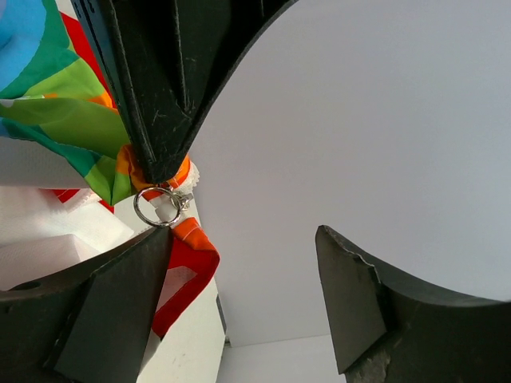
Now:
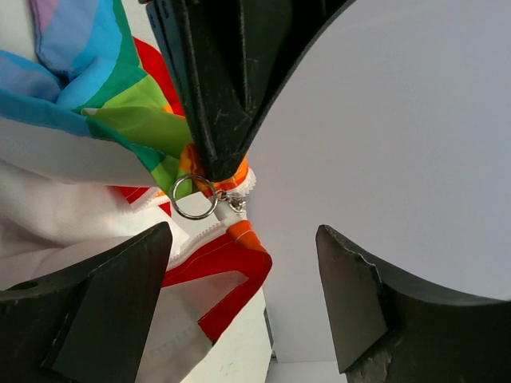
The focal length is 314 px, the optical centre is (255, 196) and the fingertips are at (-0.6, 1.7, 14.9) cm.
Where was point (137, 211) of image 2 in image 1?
[72, 210]
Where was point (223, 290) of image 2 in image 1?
[172, 288]
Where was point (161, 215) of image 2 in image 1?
[102, 212]
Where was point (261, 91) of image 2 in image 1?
[200, 92]
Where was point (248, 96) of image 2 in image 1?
[187, 97]
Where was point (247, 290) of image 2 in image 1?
[195, 286]
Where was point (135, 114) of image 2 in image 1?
[62, 107]
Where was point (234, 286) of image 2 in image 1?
[182, 282]
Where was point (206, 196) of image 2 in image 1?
[147, 199]
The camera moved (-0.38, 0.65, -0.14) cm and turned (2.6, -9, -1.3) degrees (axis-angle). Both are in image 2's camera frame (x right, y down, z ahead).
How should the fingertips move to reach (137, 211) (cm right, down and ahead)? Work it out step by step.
Same point in image 1: (72, 210)
Lens distortion: small
Without the rotation = (72, 210) rotated by (-2.6, 9, 1.3) degrees = (132, 219)
Disparity in y = 219 − 211 = 8 px, too small to triangulate
Depth ≈ 27.4 cm
Right of the camera = (x − centre x) × depth / focal length = (137 − 255) × 27.4 / 314 = -10.3 cm
Down from the camera = (y − centre y) × depth / focal length = (211 − 196) × 27.4 / 314 = 1.3 cm
From the fingertips = (right, down, depth) − fingertips = (-10.3, 1.3, 27.4) − (-0.6, 1.7, 14.9) = (-9.7, -0.4, 12.5) cm
Between the fingers? no
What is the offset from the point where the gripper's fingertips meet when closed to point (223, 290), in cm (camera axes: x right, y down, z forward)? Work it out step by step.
Same point in image 1: (172, 288)
Lens distortion: small
Without the rotation = (172, 288) rotated by (-2.6, 9, 1.3) degrees = (220, 299)
Disparity in y = 299 − 290 = 9 px, too small to triangulate
Depth ≈ 14.7 cm
Right of the camera = (x − centre x) × depth / focal length = (223 − 255) × 14.7 / 314 = -1.5 cm
Down from the camera = (y − centre y) × depth / focal length = (290 − 196) × 14.7 / 314 = 4.4 cm
From the fingertips = (right, down, depth) − fingertips = (-1.5, 4.4, 14.7) − (-0.6, 1.7, 14.9) = (-0.9, 2.7, -0.2) cm
Between the fingers? maybe
